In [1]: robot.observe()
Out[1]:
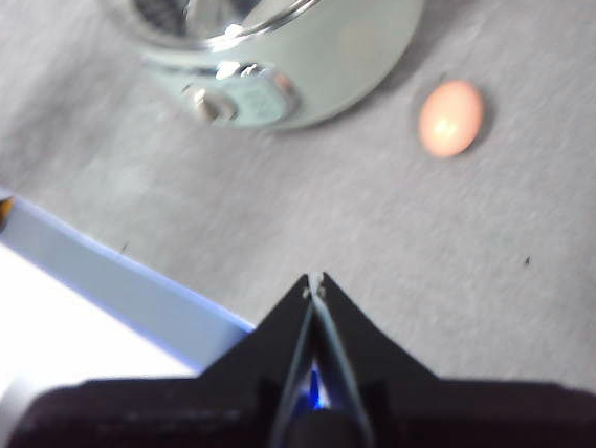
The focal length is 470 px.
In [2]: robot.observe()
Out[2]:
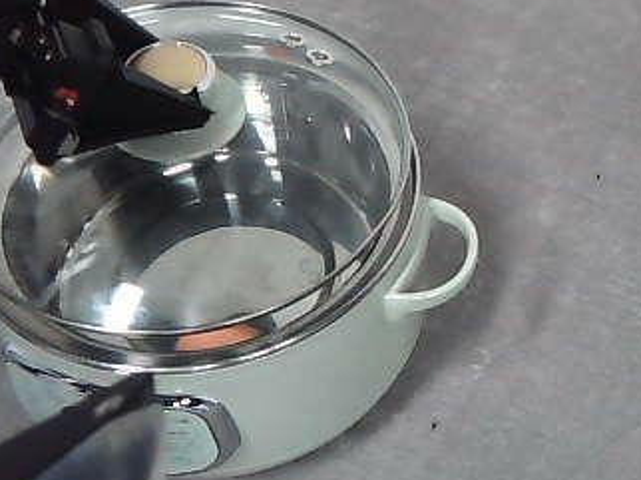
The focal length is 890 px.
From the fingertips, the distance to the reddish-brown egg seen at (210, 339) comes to 12 inches.
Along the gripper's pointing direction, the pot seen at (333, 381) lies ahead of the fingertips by 11 inches.
